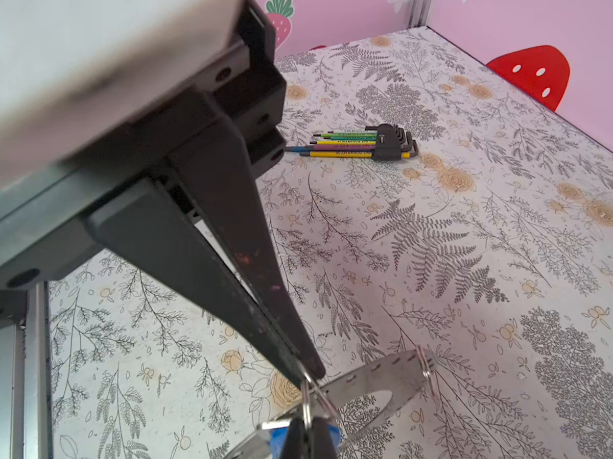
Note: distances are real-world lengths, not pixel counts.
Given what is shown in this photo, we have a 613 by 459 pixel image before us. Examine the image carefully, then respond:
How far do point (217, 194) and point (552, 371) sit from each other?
1.102 feet

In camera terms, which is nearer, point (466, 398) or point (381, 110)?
point (466, 398)

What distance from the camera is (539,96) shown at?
589 millimetres

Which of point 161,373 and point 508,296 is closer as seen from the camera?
point 161,373

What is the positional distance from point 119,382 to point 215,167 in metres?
0.266

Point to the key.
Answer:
(276, 442)

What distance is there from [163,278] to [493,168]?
472 mm

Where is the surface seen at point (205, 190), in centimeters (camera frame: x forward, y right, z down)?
(9.5, -2.8, -1.0)

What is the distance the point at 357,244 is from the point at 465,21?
55.6 centimetres

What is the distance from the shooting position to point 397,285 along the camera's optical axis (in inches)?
13.54

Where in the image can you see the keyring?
[376,378]

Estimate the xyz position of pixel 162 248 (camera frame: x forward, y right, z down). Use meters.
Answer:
(0.093, -0.039, 0.005)

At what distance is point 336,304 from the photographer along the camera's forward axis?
33.0 cm

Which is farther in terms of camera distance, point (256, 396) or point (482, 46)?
point (482, 46)

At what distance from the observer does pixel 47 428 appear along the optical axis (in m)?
0.267

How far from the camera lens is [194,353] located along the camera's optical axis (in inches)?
11.76

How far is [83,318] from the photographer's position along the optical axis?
31.7 cm

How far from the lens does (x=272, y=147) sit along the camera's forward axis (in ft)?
0.487

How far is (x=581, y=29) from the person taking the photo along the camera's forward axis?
0.510 meters
